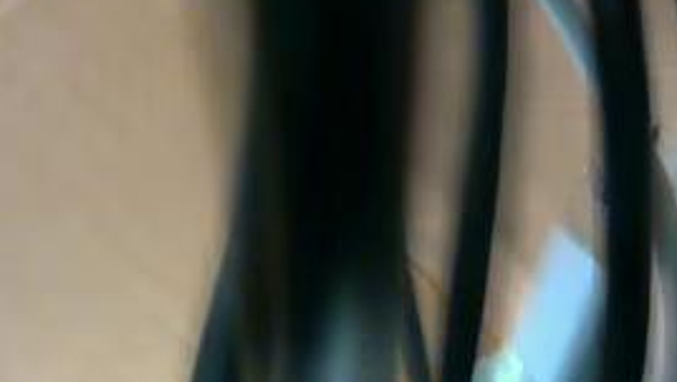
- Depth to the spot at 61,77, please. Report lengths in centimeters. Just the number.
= 85
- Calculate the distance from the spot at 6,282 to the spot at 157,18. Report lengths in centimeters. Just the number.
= 29
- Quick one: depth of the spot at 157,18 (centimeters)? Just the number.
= 85
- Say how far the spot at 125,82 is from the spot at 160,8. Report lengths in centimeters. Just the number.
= 8
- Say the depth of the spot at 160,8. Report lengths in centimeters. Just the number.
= 85
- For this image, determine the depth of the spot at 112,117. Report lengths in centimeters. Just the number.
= 86
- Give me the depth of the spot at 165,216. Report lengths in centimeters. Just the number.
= 87
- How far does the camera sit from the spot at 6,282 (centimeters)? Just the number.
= 86
